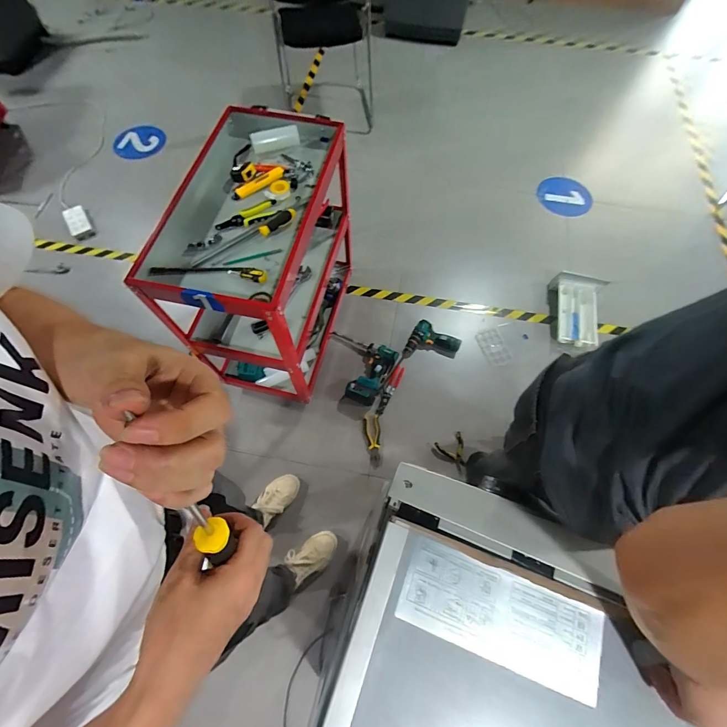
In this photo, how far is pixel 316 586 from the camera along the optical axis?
121.4 centimetres

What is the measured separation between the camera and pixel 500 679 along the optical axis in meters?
0.427

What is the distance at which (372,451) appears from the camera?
1.337 m

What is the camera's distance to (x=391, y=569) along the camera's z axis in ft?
1.557

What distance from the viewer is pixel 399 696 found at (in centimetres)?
42.4

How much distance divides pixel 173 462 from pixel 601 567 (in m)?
0.538

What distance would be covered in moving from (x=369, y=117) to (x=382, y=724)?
70.19 inches

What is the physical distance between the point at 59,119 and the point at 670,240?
227.7 centimetres

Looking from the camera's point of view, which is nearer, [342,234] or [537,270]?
[342,234]

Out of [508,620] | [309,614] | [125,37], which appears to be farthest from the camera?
[125,37]

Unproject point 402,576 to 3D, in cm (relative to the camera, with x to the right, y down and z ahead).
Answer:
(5.2, 27.8, 46.8)

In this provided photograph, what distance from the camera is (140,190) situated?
1468mm

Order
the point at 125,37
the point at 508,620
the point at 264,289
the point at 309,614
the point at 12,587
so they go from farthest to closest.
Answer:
the point at 125,37 → the point at 309,614 → the point at 264,289 → the point at 508,620 → the point at 12,587

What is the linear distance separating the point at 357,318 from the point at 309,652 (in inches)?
45.97

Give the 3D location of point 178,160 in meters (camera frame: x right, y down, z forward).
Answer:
(-0.768, -0.844, 1.490)

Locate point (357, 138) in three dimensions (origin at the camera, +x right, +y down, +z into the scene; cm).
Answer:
(-2.5, -96.6, 153.8)

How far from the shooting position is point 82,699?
0.291 metres

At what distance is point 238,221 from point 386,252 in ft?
2.907

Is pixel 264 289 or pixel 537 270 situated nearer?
pixel 264 289

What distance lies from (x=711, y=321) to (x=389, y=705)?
1.714ft

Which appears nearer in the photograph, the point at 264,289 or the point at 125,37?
the point at 264,289

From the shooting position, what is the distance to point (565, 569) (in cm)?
46.5

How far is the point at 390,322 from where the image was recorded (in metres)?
1.507
